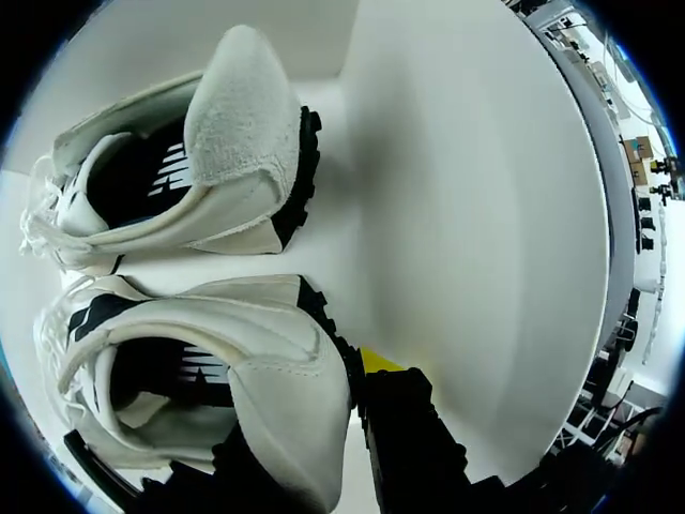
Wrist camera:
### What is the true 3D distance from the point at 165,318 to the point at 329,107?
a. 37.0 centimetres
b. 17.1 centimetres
b.

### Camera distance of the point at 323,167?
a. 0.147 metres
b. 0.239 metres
a.

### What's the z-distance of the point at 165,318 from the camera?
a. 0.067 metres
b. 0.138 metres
a.

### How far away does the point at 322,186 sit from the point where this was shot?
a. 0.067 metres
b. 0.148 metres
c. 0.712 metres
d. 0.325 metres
b.

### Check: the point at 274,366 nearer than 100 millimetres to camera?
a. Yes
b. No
a.

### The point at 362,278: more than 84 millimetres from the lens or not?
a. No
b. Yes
b.

